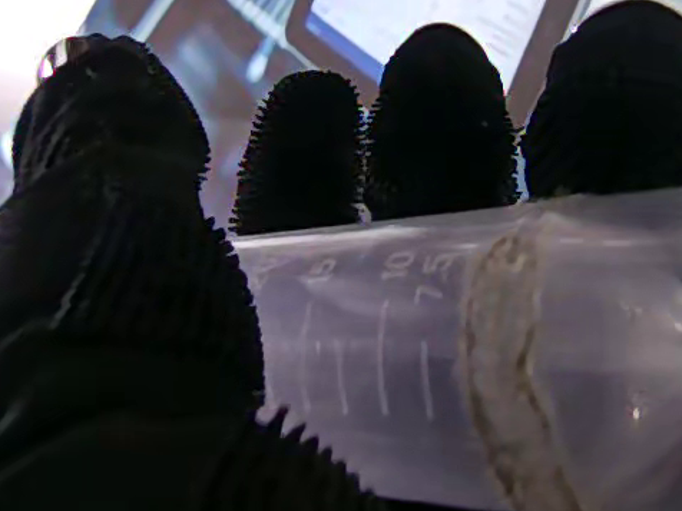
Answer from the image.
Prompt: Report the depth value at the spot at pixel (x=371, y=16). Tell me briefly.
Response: Approximately 86.7 centimetres.

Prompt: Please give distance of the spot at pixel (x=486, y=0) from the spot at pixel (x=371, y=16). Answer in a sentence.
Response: It's about 14.5 centimetres.

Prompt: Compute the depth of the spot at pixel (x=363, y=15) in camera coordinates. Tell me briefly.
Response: Depth: 87.5 centimetres.

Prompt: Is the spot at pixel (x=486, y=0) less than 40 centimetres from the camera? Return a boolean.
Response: false

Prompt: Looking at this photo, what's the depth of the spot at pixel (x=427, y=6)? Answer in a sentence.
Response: I'd say 82.4 centimetres.

